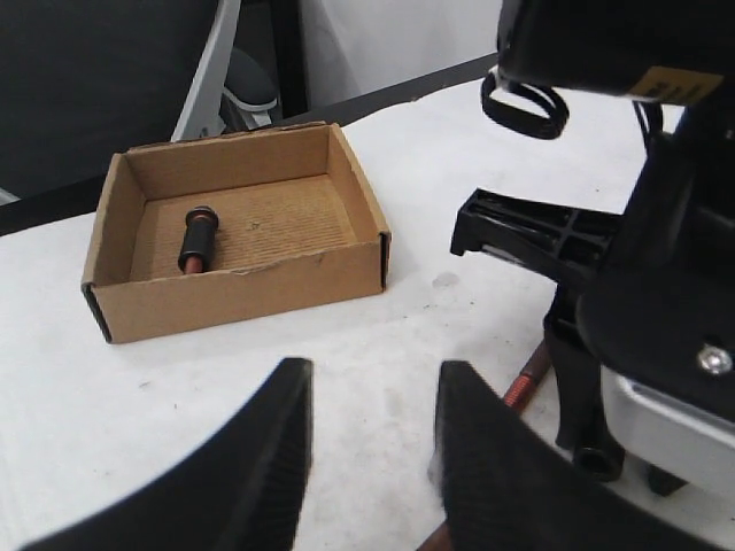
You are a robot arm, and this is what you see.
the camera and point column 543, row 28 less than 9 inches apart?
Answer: Yes
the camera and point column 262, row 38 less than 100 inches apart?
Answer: Yes
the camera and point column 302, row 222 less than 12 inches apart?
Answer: No
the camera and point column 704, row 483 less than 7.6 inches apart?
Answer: Yes
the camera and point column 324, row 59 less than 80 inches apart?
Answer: Yes
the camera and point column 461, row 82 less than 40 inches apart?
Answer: Yes
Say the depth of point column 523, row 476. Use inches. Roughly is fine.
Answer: 3 inches
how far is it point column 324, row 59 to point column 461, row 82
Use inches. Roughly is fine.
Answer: 34 inches
